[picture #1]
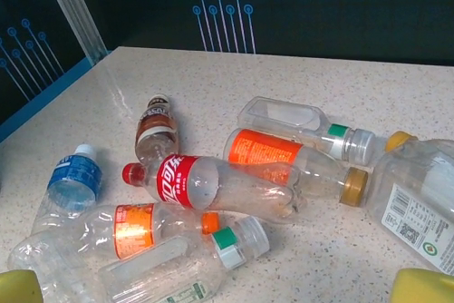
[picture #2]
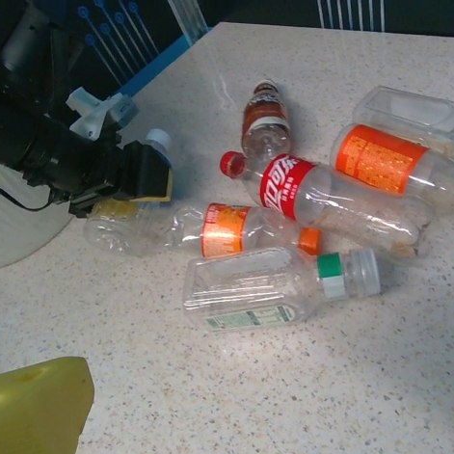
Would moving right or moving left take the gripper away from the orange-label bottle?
left

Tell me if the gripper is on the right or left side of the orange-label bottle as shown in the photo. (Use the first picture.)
right

